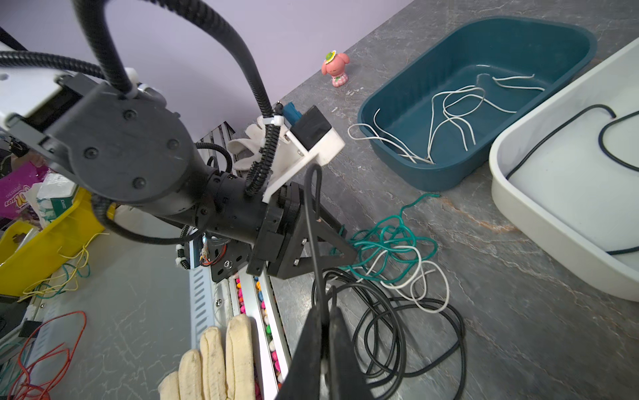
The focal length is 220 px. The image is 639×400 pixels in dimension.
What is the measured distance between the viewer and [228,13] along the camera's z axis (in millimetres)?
473

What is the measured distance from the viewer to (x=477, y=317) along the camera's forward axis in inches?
8.24

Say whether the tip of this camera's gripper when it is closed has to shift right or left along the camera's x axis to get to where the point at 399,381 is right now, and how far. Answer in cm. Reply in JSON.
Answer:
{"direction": "right", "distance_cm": 7.2}

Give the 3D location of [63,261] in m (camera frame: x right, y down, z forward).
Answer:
(-0.637, 0.158, 0.548)

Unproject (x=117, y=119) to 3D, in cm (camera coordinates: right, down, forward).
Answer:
(-11.6, -3.8, 12.6)

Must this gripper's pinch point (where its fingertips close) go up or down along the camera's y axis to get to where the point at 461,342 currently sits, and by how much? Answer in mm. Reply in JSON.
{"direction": "down", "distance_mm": 78}

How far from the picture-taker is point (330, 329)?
7.6 cm

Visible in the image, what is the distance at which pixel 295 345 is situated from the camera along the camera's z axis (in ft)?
0.847

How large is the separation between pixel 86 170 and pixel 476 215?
1.083 feet

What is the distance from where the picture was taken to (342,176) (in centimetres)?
36.0

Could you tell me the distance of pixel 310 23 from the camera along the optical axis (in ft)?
1.798

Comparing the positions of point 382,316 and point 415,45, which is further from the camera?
point 415,45

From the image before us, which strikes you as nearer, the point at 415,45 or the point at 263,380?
the point at 263,380

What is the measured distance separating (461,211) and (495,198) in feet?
0.121

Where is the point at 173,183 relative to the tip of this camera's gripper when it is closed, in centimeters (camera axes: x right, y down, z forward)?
(-8.7, -5.5, 3.8)

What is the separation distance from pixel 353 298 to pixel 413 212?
12.3 cm

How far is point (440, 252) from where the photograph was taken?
0.249m

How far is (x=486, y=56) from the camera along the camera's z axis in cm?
34.3

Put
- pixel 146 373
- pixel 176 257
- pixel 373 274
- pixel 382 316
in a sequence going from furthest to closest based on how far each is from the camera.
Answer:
pixel 176 257
pixel 146 373
pixel 373 274
pixel 382 316

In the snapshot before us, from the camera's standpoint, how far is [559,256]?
0.193 metres

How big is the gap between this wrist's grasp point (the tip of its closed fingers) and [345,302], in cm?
18.3

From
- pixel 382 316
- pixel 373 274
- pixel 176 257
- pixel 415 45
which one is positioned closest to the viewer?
pixel 382 316

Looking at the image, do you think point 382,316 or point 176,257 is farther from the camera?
point 176,257

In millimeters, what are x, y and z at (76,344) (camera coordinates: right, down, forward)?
(-432, 250, 392)

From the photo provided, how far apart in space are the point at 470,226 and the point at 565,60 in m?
0.218

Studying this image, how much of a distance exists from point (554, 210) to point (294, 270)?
265 millimetres

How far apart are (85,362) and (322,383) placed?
0.469 meters
